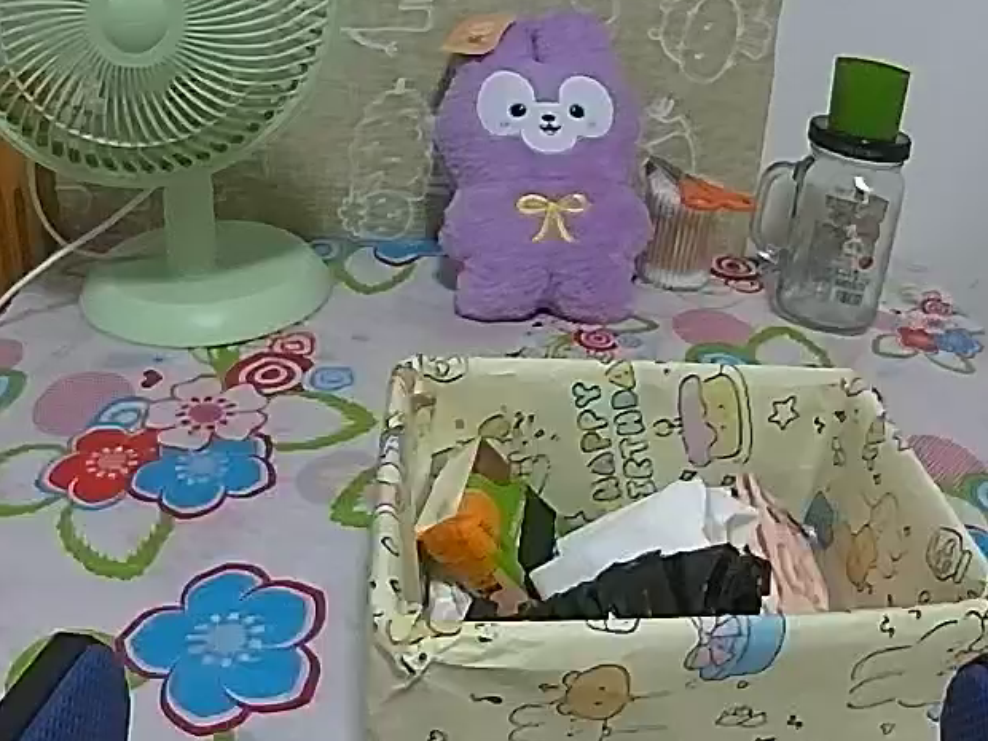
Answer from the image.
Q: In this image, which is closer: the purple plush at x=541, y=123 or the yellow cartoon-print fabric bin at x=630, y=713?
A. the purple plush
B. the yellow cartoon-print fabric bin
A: B. the yellow cartoon-print fabric bin
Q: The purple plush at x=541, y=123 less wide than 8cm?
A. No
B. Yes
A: A. No
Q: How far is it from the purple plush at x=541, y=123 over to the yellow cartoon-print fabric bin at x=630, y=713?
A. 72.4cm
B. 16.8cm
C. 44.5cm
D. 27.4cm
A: C. 44.5cm
